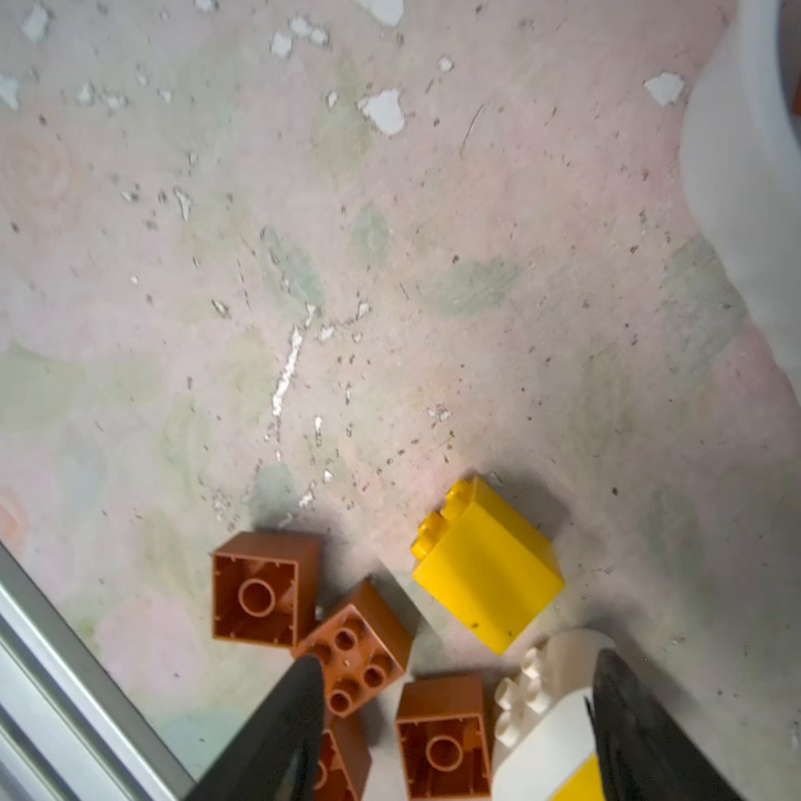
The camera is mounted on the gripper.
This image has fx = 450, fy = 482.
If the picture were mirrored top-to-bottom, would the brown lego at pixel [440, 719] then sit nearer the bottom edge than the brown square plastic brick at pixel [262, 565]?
No.

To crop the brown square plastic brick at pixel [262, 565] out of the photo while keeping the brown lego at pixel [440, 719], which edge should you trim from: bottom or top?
Top.

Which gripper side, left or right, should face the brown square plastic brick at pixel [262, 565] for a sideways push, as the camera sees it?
Left.

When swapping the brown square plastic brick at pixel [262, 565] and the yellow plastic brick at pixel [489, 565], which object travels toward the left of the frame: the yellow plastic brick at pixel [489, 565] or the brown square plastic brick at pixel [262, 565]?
The yellow plastic brick.

